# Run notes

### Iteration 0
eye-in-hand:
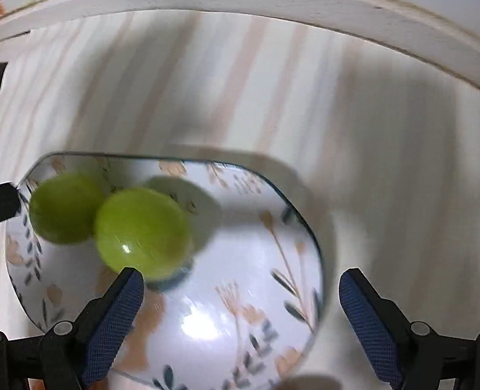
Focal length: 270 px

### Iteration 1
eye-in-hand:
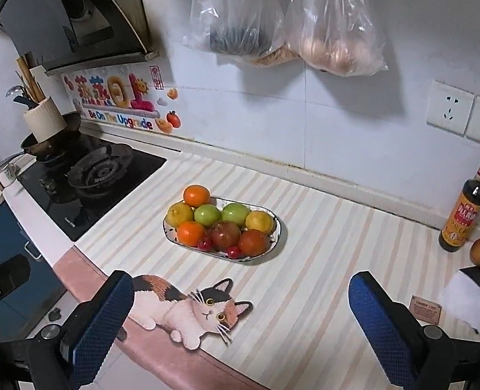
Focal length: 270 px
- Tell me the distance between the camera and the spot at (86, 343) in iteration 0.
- 6.3 centimetres
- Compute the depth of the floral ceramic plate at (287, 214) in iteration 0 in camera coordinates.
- 15.4 centimetres
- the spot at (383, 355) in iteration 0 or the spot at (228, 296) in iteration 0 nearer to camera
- the spot at (383, 355) in iteration 0
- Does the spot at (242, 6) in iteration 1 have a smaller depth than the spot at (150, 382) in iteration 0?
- no
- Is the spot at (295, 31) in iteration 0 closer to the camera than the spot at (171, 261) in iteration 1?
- yes
